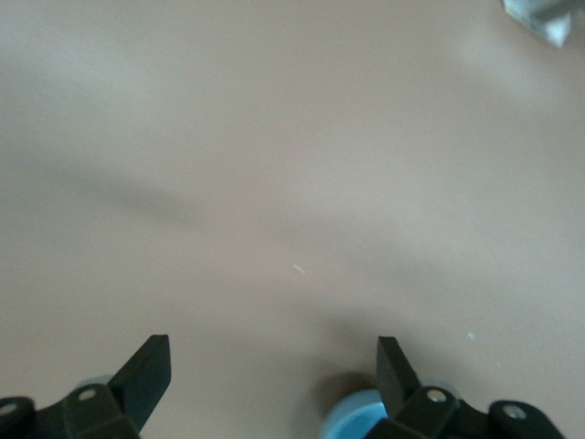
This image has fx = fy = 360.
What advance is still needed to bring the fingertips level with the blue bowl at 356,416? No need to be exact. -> 8 in.
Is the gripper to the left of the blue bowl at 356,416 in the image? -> Yep.
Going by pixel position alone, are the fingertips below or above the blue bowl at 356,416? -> Above.
